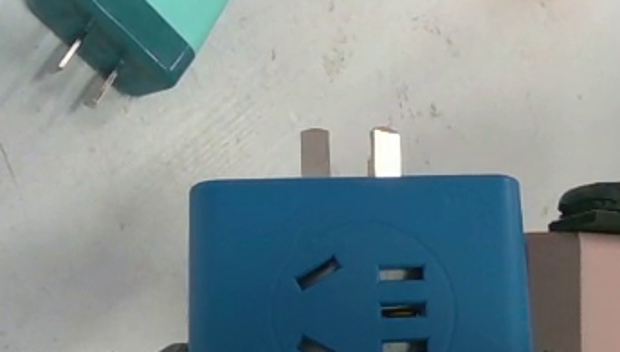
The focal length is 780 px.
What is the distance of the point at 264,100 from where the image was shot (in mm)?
287

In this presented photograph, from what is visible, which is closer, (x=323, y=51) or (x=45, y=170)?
(x=45, y=170)

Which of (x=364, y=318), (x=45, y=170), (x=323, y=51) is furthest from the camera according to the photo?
(x=323, y=51)

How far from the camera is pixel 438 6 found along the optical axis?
0.36 meters

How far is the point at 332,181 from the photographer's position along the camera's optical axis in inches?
5.37

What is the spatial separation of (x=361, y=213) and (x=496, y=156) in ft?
0.86

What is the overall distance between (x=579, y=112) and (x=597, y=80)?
0.101 feet

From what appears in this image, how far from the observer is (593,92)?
452mm

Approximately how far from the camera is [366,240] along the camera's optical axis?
0.13 meters

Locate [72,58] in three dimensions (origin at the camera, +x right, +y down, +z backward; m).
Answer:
(-0.068, -0.033, -0.240)

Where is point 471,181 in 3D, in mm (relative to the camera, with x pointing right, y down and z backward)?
(29, 1, -137)

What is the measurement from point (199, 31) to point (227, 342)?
0.13m

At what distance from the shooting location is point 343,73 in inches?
12.36

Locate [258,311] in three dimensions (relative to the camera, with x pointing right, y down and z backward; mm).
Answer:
(-8, 22, -130)

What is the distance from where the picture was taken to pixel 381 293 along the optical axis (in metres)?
0.13

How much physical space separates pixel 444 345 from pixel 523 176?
0.29m

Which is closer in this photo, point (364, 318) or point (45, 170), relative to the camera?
point (364, 318)

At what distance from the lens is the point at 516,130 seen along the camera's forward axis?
1.299ft

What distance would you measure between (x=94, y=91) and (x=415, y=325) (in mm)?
150

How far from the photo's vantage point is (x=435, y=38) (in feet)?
1.16

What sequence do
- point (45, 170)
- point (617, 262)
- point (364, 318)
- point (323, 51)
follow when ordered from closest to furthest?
point (364, 318) < point (617, 262) < point (45, 170) < point (323, 51)

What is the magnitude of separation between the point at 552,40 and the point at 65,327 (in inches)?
11.86
